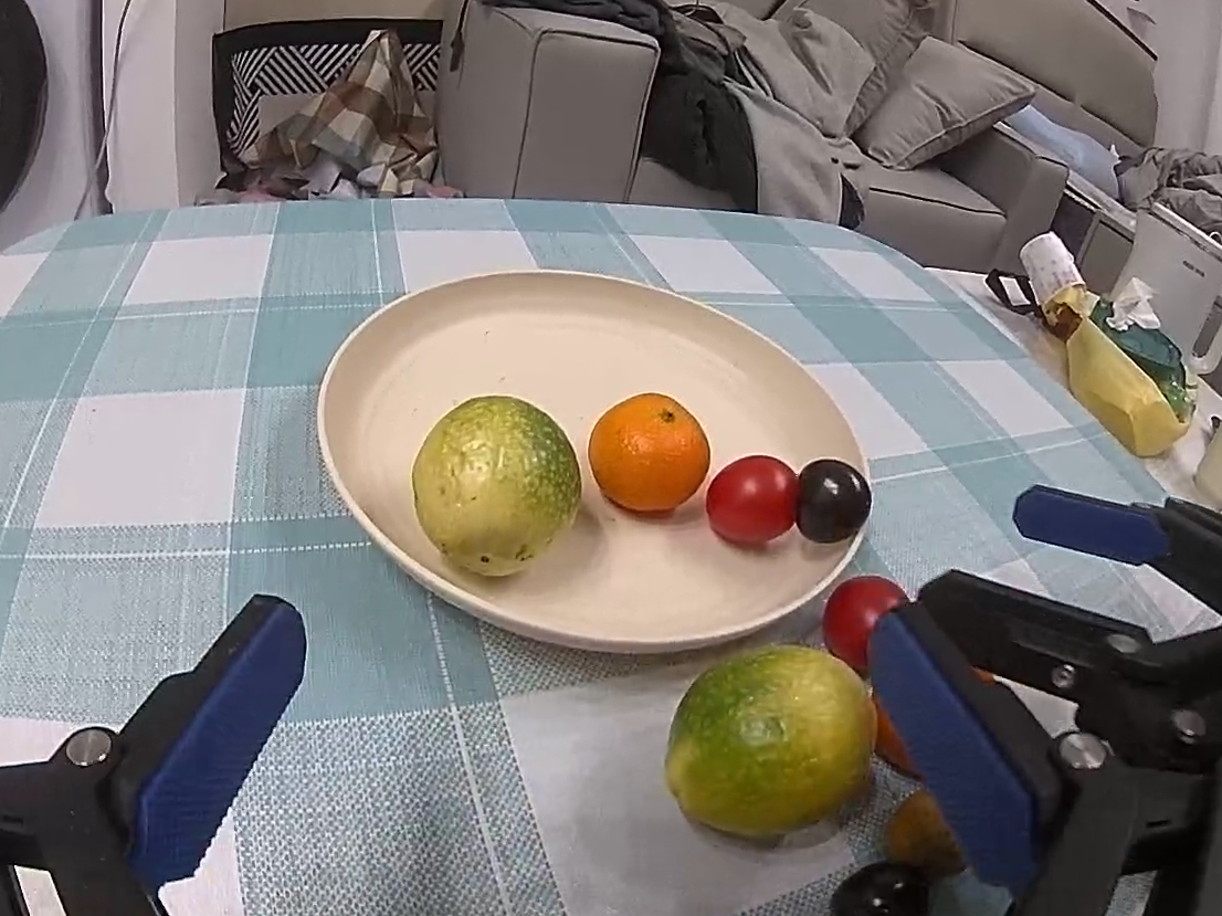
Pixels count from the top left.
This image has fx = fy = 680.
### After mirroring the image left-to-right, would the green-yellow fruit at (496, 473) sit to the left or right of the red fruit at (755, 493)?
right

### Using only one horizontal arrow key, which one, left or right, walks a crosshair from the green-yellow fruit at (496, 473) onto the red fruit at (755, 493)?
right

